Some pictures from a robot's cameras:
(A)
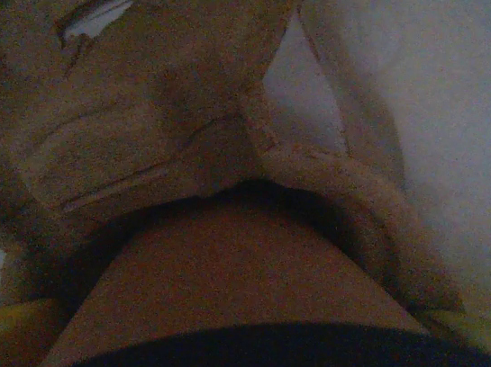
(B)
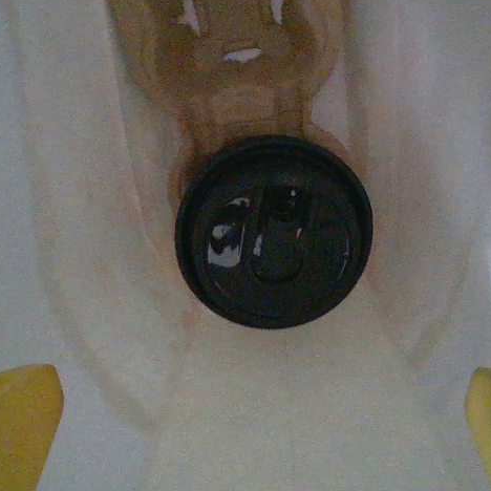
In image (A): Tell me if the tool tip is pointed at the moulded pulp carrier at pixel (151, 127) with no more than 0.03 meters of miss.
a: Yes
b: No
b
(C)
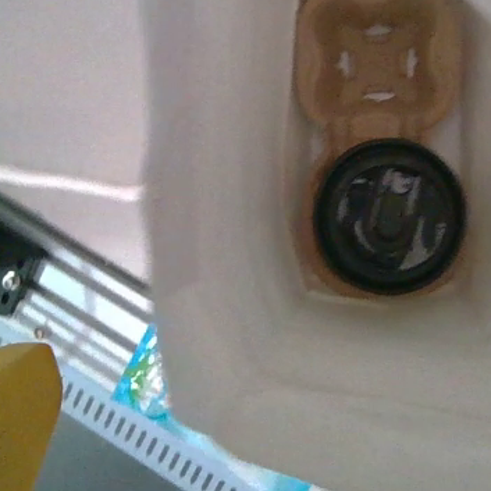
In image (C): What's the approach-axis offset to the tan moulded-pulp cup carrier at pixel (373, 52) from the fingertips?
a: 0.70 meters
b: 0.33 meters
b
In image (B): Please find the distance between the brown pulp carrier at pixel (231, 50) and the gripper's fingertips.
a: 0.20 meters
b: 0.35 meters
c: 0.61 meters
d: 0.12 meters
a
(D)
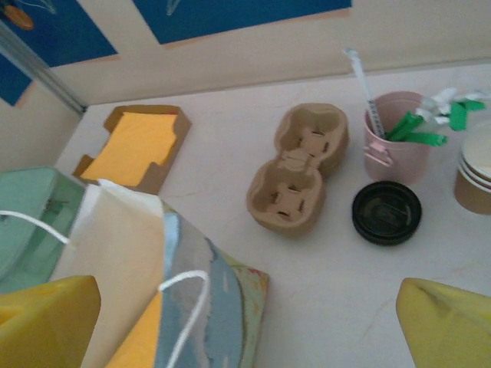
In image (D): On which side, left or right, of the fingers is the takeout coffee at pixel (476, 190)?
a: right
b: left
a
